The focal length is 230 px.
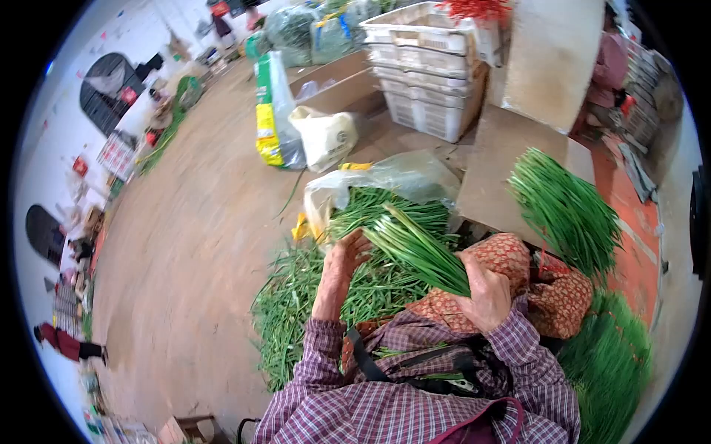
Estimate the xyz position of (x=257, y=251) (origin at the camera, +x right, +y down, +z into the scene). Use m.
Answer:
(-0.504, 0.137, 1.022)

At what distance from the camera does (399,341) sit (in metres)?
0.384

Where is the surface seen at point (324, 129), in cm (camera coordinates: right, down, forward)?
(-16.2, -40.8, 91.9)

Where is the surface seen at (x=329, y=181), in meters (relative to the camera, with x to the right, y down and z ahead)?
(-0.117, -0.152, 0.820)

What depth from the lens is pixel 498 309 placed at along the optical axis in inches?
9.72

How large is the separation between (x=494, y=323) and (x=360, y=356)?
27.5cm

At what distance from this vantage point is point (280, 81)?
0.854 metres

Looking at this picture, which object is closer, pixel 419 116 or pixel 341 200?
pixel 341 200

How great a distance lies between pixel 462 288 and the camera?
0.276 metres

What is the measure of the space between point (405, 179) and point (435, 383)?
531 mm

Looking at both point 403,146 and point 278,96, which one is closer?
point 278,96

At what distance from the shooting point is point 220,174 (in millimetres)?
1361

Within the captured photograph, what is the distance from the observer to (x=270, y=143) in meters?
1.072

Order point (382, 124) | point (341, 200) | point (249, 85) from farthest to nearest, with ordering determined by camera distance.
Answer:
point (249, 85) → point (382, 124) → point (341, 200)

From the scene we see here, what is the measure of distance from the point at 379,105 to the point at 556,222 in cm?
107.6

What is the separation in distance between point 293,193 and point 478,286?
1021 millimetres

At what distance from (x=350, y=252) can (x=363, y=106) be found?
40.14 inches

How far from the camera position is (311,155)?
1073mm

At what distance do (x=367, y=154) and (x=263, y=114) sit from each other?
562 mm

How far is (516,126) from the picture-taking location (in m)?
0.524

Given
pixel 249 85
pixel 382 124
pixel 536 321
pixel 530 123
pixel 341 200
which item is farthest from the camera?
pixel 249 85

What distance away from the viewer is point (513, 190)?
451 mm

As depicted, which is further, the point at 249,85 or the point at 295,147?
the point at 249,85
